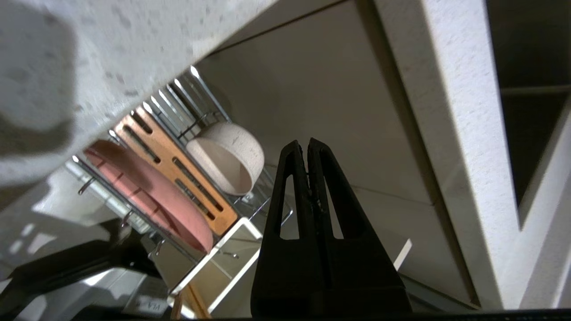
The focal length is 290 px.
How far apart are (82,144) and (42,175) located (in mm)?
18

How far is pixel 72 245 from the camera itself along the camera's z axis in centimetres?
81.6

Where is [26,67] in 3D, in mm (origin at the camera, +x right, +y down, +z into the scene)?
(-98, -36, 109)

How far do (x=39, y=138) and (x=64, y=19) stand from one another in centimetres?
4.8

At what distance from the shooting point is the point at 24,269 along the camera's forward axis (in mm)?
762

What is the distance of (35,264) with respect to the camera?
77.3 cm

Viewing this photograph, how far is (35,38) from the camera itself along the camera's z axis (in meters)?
0.11

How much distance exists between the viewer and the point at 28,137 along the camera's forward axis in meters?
0.11

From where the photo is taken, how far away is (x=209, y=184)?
415 mm

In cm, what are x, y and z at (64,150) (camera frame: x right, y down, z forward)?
(-9.0, -0.5, 11.8)

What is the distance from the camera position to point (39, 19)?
4.36 inches

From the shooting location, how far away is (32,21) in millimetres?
110

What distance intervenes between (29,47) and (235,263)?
40.9cm
